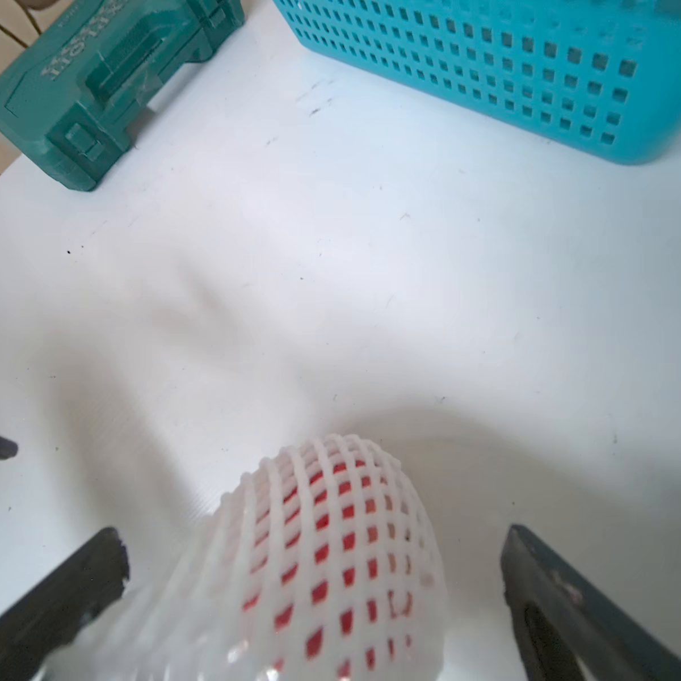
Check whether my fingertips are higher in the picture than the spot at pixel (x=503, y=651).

Yes.

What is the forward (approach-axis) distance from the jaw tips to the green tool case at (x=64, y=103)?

About 12.1 in, forward only.

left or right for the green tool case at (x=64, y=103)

Left, as far as I can tell.

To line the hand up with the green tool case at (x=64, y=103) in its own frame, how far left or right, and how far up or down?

It's 8.2 in left and 4.2 in up in the gripper's frame.

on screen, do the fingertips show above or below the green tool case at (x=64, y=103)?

In the picture, the fingertips are below the green tool case at (x=64, y=103).

